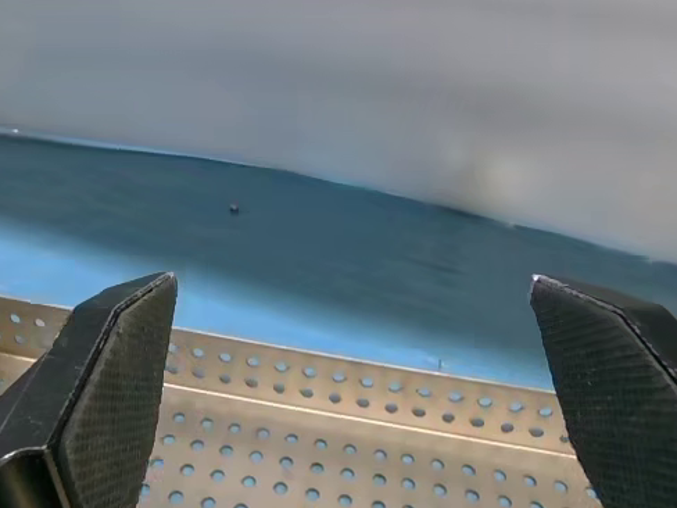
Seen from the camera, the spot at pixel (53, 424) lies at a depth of 2 in.
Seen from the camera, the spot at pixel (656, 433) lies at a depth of 3 in.
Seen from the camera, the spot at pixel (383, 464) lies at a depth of 10 in.
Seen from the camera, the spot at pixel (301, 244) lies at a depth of 18 in.
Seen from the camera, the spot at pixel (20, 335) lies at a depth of 11 in.
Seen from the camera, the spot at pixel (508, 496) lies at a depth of 10 in.
